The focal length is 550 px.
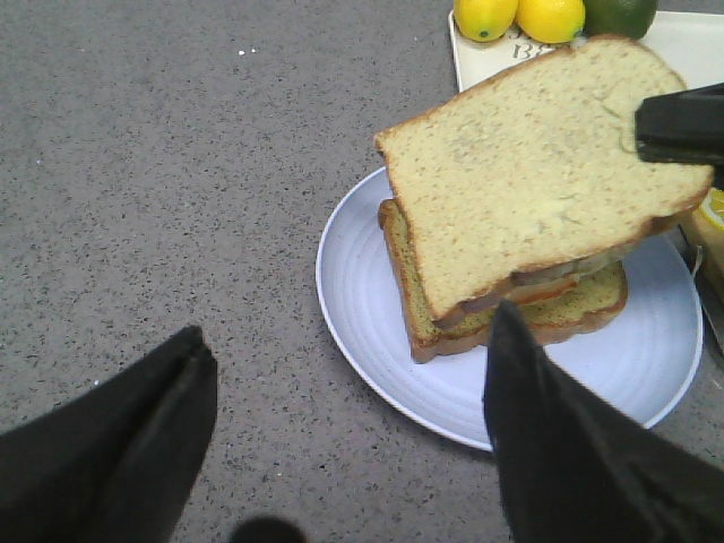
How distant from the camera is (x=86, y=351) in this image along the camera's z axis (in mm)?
325

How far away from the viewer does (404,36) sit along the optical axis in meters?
0.57

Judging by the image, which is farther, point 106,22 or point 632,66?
point 106,22

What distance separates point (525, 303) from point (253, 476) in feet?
0.57

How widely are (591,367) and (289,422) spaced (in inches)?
6.98

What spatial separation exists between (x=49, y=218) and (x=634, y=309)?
39.6cm

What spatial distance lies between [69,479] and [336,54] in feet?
1.72

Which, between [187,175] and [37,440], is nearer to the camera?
[37,440]

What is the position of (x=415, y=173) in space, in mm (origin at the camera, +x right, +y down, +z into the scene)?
(28, -39, 299)

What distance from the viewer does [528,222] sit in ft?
0.88

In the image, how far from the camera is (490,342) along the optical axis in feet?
0.38

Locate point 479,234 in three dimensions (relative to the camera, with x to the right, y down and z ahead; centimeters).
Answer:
(5.8, -0.6, 27.5)

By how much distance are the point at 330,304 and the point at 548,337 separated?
0.13m

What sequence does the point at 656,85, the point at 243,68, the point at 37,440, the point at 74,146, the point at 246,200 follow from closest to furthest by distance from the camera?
the point at 37,440 → the point at 656,85 → the point at 246,200 → the point at 74,146 → the point at 243,68

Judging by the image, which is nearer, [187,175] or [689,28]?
[187,175]

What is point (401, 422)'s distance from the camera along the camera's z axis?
0.30 m

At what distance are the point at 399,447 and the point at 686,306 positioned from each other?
187 mm

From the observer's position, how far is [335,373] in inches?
12.64

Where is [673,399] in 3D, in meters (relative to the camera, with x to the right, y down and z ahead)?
(0.158, 0.078, 0.284)

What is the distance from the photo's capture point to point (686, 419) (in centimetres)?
31.1

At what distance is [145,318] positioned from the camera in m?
0.34

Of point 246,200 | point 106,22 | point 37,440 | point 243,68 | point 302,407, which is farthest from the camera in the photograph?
point 106,22

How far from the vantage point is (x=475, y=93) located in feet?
1.00
